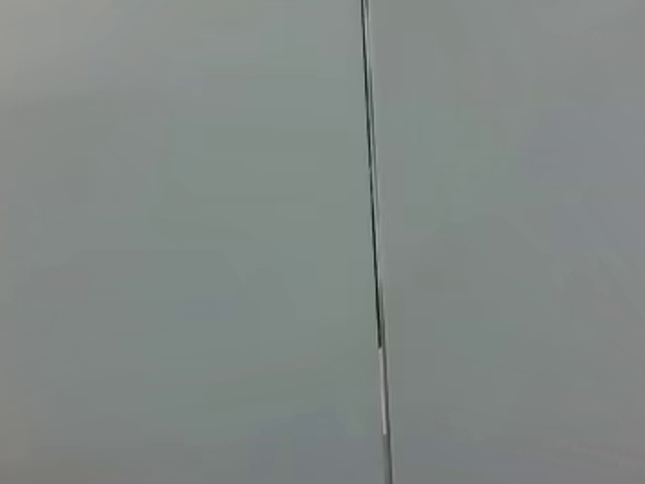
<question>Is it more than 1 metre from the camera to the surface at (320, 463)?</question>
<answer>No</answer>
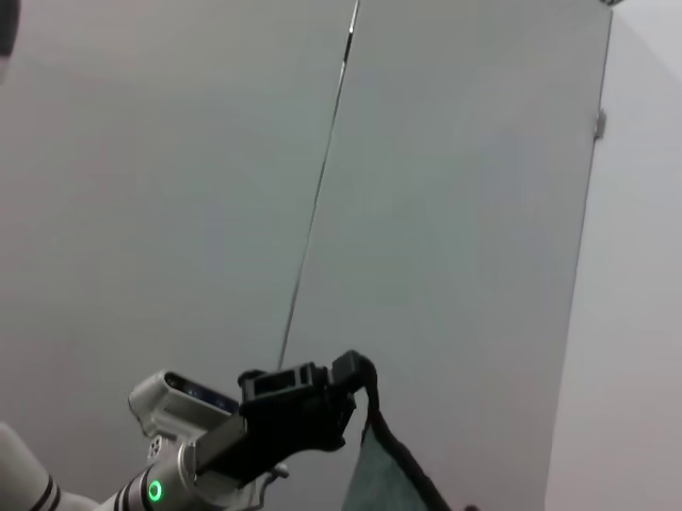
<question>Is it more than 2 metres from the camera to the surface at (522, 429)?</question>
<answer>No</answer>
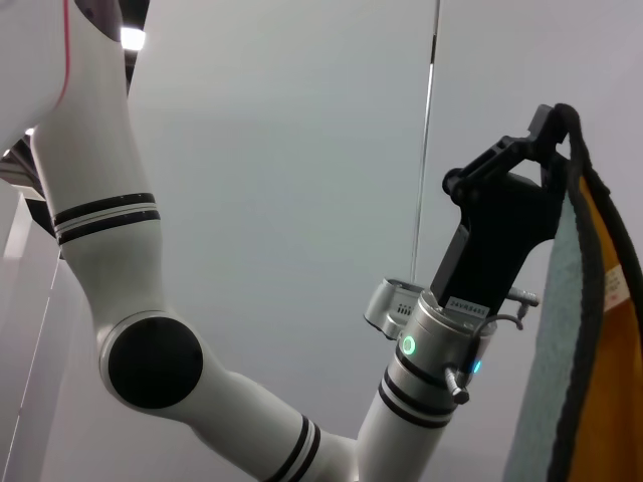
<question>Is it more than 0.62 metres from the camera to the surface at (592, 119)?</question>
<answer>Yes</answer>
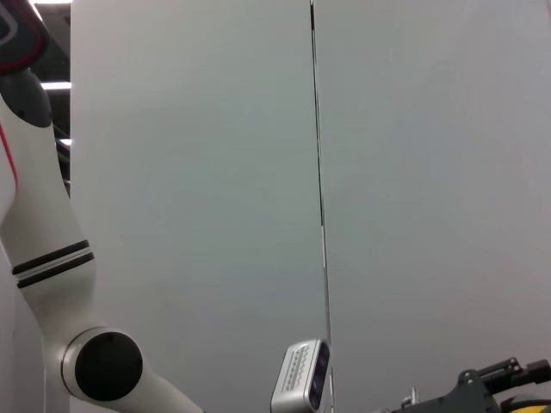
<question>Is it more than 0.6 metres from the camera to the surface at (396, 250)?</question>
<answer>Yes</answer>
